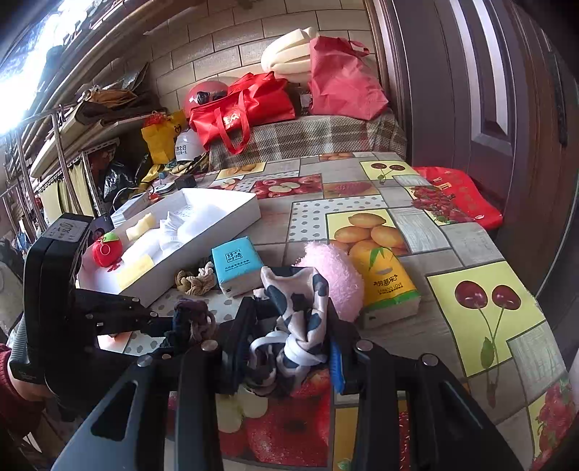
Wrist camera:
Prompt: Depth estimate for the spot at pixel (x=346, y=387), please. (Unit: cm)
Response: 6.3 centimeters

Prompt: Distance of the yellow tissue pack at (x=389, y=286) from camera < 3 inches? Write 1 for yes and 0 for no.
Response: 0

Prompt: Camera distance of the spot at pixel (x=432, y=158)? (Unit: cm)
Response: 63.4 centimeters

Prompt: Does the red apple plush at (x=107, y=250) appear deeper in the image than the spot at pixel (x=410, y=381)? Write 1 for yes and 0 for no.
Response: 1

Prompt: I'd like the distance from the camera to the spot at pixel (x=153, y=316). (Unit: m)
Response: 0.166 meters

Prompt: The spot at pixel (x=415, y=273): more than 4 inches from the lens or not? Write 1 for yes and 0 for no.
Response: 1

